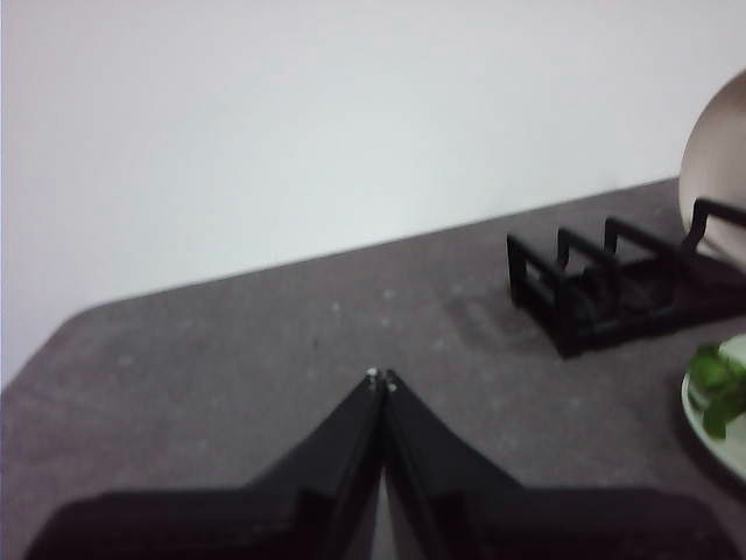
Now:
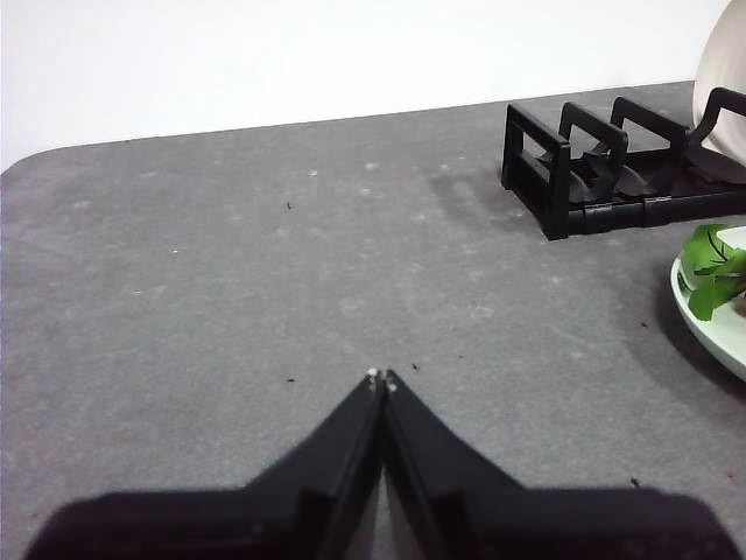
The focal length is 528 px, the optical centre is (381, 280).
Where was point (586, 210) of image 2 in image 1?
[594, 327]
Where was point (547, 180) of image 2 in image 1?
[552, 302]
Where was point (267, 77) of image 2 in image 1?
[287, 220]
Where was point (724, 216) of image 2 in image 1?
[730, 318]
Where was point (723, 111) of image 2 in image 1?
[710, 216]
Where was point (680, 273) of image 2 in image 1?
[690, 392]
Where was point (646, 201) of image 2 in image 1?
[650, 313]
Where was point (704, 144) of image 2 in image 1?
[699, 247]
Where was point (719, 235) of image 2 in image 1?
[723, 349]
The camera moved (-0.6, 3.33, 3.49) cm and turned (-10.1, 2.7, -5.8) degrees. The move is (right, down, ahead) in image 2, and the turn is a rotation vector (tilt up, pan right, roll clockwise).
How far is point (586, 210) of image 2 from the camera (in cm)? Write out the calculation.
In image 1: (594, 327)
Lens distortion: small
With the camera's turn undone = (594, 327) rotated by (10.1, -2.7, 5.8) degrees = (564, 253)
Parallax in y = 253 - 210 = 43 px
Pixels from centre = 253 - 280 = -27 px
Depth = (focal length * move down - pixels from centre * move ahead) / parallax = (528 * 3.33 - (-27) * 3.49) / 43 = (1758.24 - (-94.23)) / 43 = 1852.47 / 43 = 43.1 cm
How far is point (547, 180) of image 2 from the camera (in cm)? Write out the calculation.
In image 1: (552, 302)
Lens distortion: small
With the camera's turn undone = (552, 302) rotated by (10.1, -2.7, 5.8) degrees = (527, 225)
Parallax in y = 225 - 180 = 45 px
Pixels from centre = 225 - 280 = -55 px
Depth = (focal length * move down - pixels from centre * move ahead) / parallax = (528 * 3.33 - (-55) * 3.49) / 45 = (1758.24 - (-191.95)) / 45 = 1950.19 / 45 = 43.3 cm
